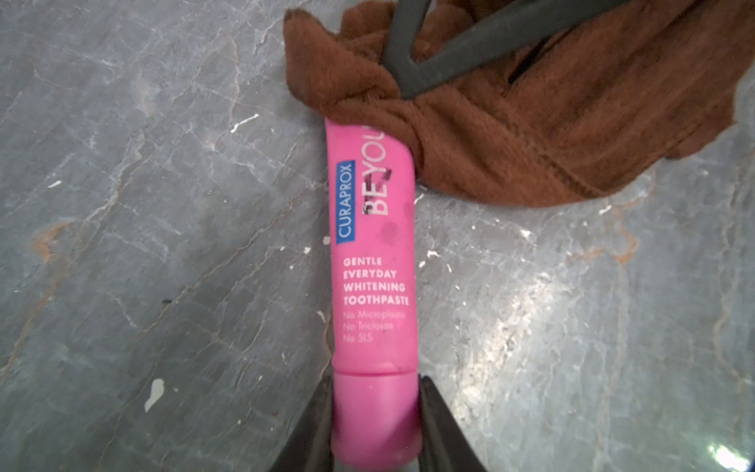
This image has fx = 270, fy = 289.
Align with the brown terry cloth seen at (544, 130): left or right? right
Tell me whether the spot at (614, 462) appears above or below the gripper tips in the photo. below
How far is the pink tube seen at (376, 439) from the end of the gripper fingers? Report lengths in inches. 0.9
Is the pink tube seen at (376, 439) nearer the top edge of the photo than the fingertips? no
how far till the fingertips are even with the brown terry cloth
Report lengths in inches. 2.5
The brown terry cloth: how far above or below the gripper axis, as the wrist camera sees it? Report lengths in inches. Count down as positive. -3.0
